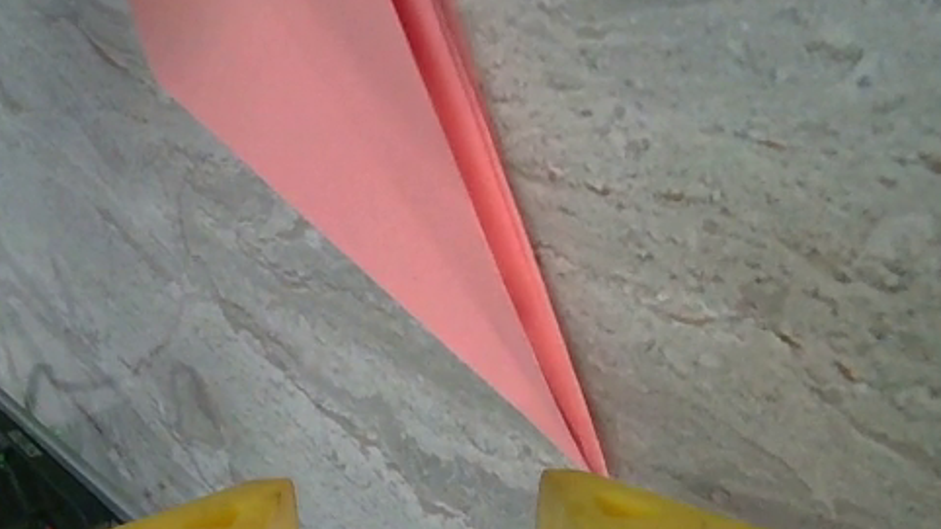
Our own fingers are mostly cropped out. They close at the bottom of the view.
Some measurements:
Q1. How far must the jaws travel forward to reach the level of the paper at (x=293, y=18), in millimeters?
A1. Still 74 mm.

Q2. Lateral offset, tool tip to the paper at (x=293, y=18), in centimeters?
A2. I'd say 2.2 cm to the left.

